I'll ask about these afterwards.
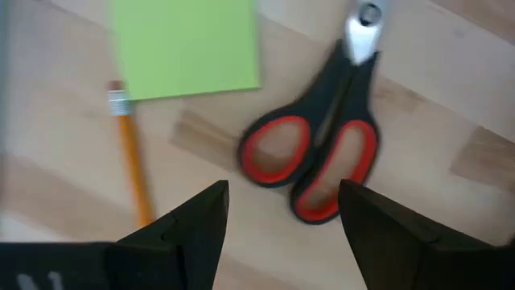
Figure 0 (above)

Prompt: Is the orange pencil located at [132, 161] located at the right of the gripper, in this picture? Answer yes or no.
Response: no

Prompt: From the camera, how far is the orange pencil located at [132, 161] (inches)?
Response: around 6.2 in

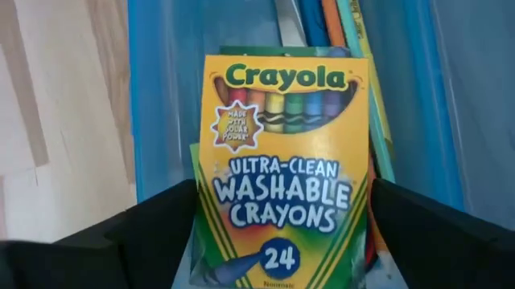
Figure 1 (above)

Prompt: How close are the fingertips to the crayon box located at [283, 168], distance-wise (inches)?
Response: around 0.4 in

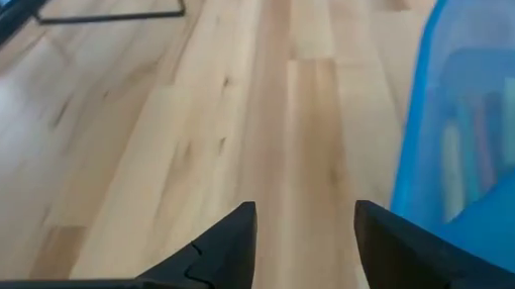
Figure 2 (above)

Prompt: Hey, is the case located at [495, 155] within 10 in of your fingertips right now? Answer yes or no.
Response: yes

